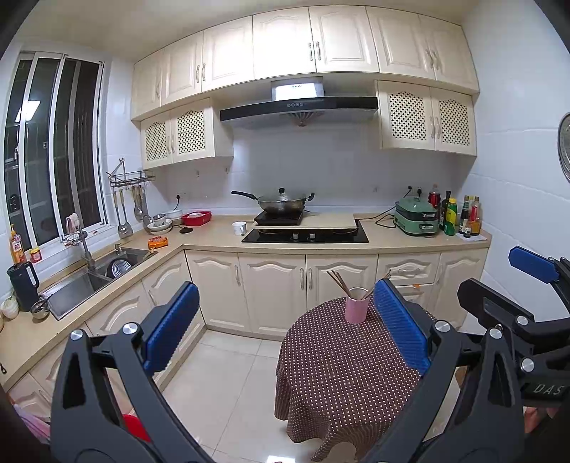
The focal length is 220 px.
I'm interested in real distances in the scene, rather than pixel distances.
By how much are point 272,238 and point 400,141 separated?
994mm

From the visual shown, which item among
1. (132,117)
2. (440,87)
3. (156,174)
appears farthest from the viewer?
(156,174)

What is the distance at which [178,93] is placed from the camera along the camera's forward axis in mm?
1211

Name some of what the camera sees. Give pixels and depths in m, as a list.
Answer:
- table [342,370]: 0.496 m

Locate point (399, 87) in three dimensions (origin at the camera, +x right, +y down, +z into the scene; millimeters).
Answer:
(703, -819, 1047)

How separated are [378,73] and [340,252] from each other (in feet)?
3.443

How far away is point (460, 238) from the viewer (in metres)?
1.063

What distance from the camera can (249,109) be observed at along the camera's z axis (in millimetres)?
1096

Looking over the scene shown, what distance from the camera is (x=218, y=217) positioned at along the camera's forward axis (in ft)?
6.210

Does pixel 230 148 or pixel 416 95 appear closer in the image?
pixel 416 95

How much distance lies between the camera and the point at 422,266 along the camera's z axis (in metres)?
1.075

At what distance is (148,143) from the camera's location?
1.485 meters

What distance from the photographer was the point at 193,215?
1.754 meters

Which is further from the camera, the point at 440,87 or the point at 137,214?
the point at 137,214

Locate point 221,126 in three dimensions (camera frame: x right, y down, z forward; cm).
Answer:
(-47.9, -68.5, 146.1)

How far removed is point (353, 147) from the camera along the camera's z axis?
4.958 feet

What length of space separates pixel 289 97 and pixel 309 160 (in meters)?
0.551

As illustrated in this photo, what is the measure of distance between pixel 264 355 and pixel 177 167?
1.746m
